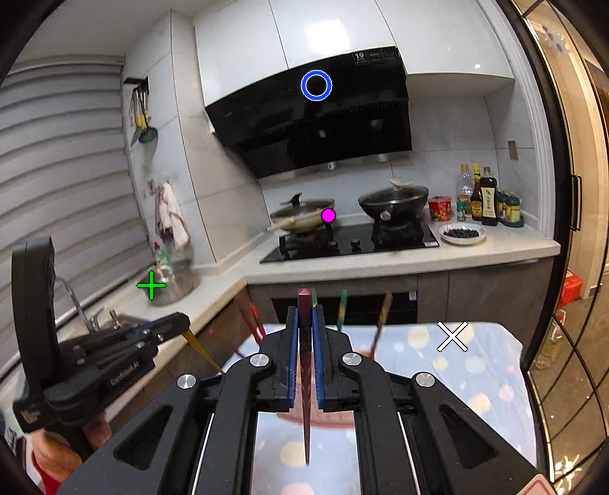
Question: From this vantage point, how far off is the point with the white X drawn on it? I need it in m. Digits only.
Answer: 0.441

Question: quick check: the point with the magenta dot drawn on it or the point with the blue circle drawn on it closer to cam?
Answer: point with the blue circle drawn on it

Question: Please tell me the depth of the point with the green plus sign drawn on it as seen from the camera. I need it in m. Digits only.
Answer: 0.783

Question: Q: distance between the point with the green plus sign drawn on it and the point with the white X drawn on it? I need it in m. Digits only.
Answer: 1.007

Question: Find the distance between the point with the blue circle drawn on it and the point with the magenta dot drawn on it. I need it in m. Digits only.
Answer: 0.589

